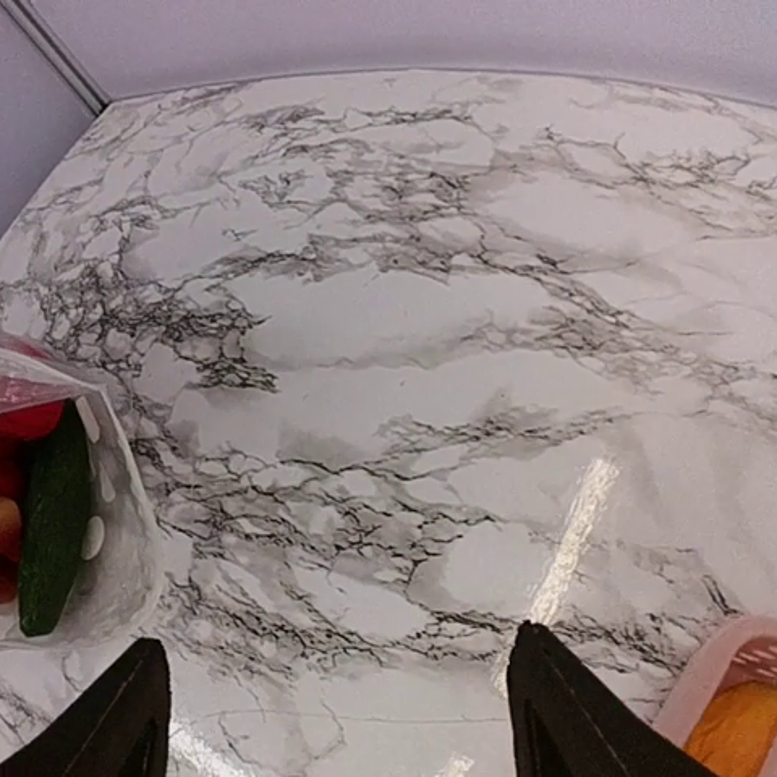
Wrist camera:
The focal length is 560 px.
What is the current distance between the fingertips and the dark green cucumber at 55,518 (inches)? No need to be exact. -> 11 in.
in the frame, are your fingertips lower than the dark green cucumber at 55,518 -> Yes.
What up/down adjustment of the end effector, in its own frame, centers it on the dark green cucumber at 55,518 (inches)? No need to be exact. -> Down by 5 in.
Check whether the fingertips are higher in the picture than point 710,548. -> No.
